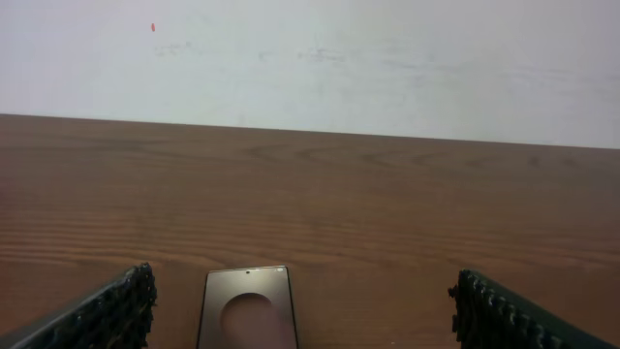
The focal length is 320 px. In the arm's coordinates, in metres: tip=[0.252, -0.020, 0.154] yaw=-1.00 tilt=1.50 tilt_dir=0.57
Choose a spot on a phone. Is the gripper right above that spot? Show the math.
Phone: pixel (248, 314)
Where the gripper would land: below the image
Error right in the image ≈ -0.038 m
Error up in the image ≈ 0.105 m
Image right, in the arm's axes = (cos(yaw), sin(yaw)) = (cos(-1.00), sin(-1.00)) = (0.540, -0.841)
Image up, in the arm's axes = (-sin(yaw), cos(yaw)) = (0.841, 0.540)
Move = error right * image right + error up * image up = -0.038 * (0.540, -0.841) + 0.105 * (0.841, 0.540) = (0.068, 0.089) m
Target = tip + move = (0.252, -0.020) + (0.068, 0.089) = (0.320, 0.069) m
Length of the move = sqrt(0.068^2 + 0.089^2) = 0.112 m
Lined up (within 0.02 m)? 0.112 >= 0.02, so no
